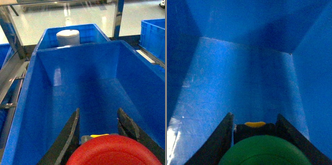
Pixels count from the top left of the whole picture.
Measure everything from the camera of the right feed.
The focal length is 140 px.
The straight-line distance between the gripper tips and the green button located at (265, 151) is 4.1 centimetres.
